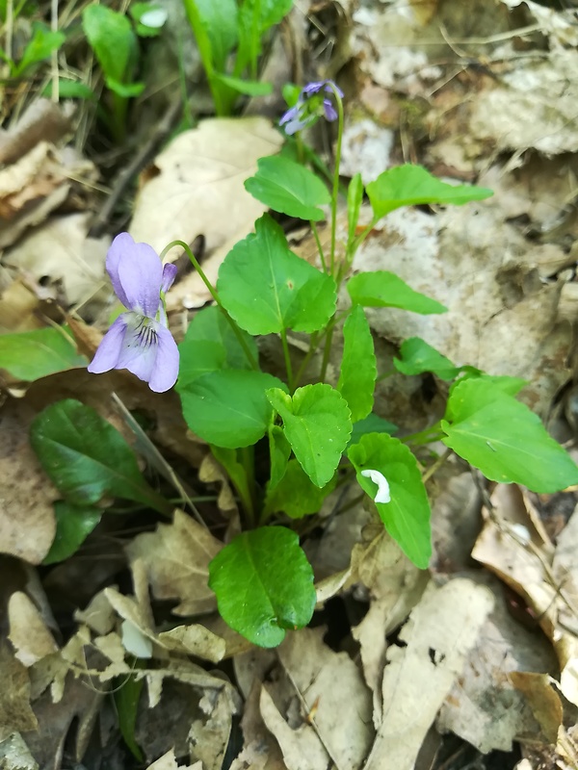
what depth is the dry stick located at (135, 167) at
Roughly 15.8 cm
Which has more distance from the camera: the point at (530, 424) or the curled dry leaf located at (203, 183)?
The curled dry leaf located at (203, 183)
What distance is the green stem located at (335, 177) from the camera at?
Roughly 11.7 cm
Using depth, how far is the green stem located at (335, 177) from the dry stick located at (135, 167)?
Roughly 5.5 cm
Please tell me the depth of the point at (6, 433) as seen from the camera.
Roughly 12.0 cm
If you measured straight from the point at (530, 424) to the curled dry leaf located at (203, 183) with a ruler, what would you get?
Roughly 7.1 cm
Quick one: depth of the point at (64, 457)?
Roughly 11.8 cm
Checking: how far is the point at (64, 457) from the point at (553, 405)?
Roughly 7.3 cm
